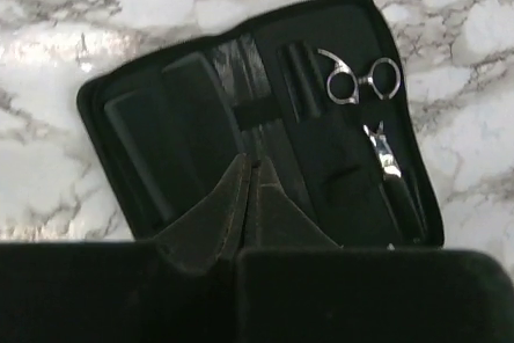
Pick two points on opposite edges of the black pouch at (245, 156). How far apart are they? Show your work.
Physical size ≈ 21.2 cm
Edges: (114, 190), (408, 114)
Apparent size = √((408 − 114)² + (190 − 114)²) = 304 px
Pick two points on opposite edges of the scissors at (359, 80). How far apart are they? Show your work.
Physical size ≈ 5.4 cm
Edges: (328, 76), (399, 85)
Apparent size = √((399 − 328)² + (85 − 76)²) = 72 px
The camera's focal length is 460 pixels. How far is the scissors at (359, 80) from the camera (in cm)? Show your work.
Distance = focal length × physical size / apparent size = 460 × 5.4 / 72 = 34.5 cm
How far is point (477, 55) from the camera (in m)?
0.361
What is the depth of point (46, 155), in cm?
29.0
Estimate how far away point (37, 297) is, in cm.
3.2
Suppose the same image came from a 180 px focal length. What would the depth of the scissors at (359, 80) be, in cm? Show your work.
Distance = focal length × physical size / apparent size = 180 × 5.4 / 72 = 13.5 cm
